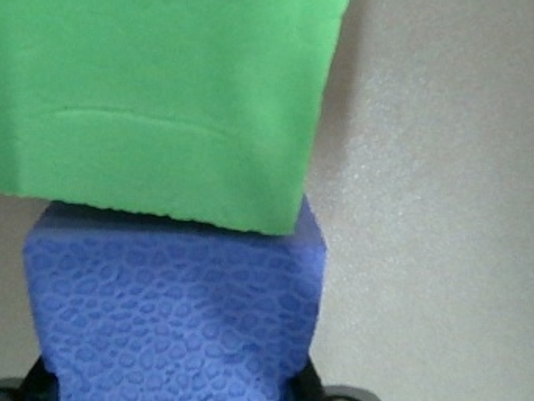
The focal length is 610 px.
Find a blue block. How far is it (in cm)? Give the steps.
Location: (174, 325)
Edges: (40, 345), (307, 347)
Span in the image = √((307 - 40)² + (347 - 345)²) = 267 px
True span ≈ 5.4 cm
Depth = focal length × true span / span in the image = 610 × 5.4 / 267 = 12.3 cm
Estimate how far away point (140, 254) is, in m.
0.115
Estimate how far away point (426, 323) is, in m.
0.188
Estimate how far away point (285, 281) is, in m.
0.117
